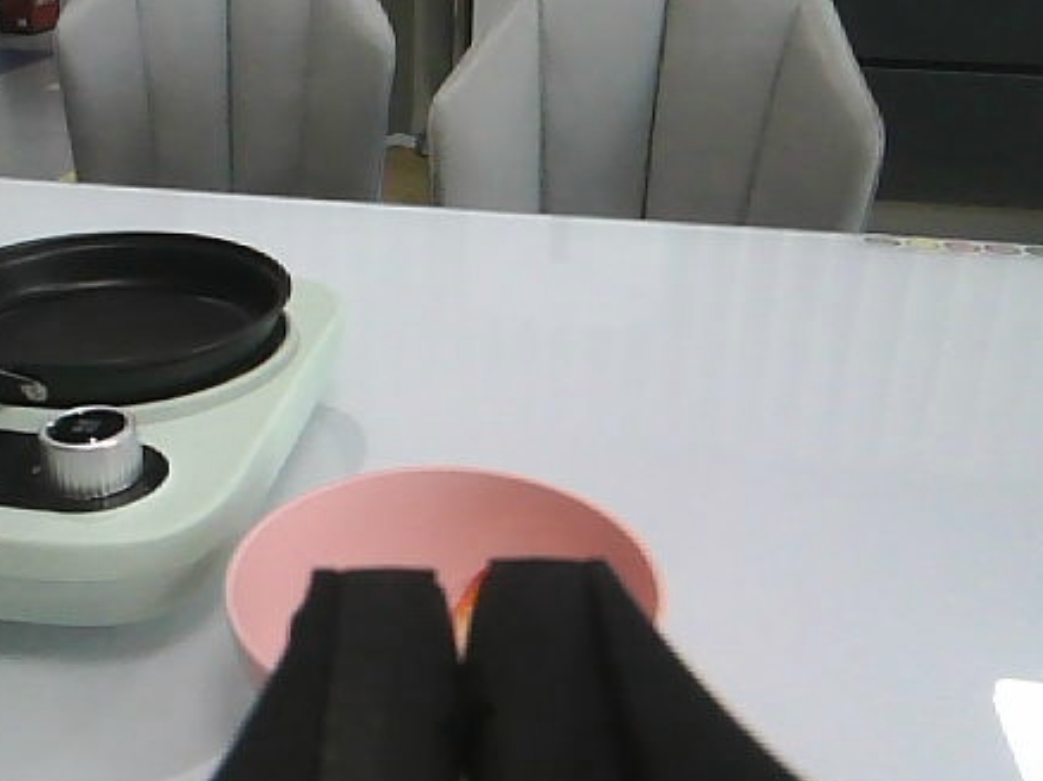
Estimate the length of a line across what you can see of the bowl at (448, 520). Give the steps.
Actual size ≈ 13.5 cm
Edge pixels: (226, 585), (629, 528)
Size in pixels = √((629 − 226)² + (585 − 528)²) = 407 px
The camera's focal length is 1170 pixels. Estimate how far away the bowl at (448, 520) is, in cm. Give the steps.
Distance from the camera = focal length × actual size / size in pixels = 1170 × 13.5 / 407 = 38.8 cm
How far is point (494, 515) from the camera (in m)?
0.41
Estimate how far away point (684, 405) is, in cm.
60.7
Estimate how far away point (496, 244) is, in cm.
84.5
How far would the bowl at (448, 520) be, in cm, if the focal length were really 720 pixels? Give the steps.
Distance from the camera = focal length × actual size / size in pixels = 720 × 13.5 / 407 = 23.9 cm
